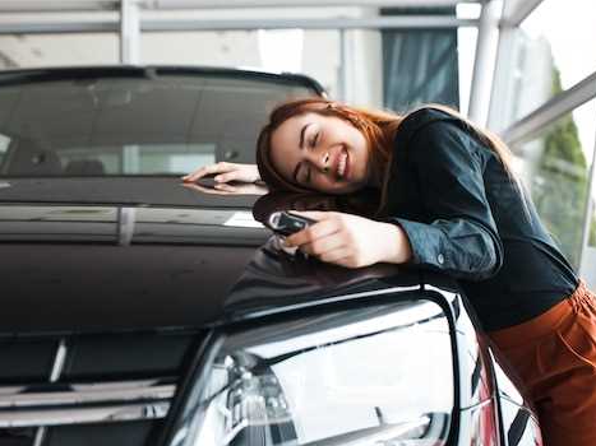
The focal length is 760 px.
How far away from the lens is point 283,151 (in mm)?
1416

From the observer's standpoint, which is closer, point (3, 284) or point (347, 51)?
point (3, 284)

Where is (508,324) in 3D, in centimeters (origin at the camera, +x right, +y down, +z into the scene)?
(34, 16, 123)

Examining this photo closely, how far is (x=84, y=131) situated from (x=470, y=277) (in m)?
1.38

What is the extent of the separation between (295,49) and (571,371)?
15.5 ft

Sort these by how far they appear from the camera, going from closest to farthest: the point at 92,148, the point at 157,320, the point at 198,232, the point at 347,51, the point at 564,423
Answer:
the point at 157,320 < the point at 198,232 < the point at 564,423 < the point at 92,148 < the point at 347,51

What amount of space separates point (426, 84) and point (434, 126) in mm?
4683

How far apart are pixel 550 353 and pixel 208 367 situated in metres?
0.72

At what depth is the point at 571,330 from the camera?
123cm

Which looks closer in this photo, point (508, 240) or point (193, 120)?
point (508, 240)

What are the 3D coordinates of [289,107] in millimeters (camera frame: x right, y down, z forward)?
(-17, -224, 1476)

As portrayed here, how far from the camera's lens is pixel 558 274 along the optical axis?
50.0 inches

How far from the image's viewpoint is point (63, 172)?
1828 millimetres

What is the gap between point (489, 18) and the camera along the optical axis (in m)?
5.27

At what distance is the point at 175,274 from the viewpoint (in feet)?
2.63

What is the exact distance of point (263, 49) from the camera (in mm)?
5665

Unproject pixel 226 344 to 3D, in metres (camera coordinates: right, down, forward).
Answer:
(-0.07, 0.12, 0.74)

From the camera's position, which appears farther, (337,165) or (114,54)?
(114,54)

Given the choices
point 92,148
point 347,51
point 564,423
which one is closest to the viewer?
point 564,423

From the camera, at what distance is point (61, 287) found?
0.77 m

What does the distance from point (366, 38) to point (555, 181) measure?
208 centimetres

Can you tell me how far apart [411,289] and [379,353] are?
0.29 feet

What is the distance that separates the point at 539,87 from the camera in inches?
175
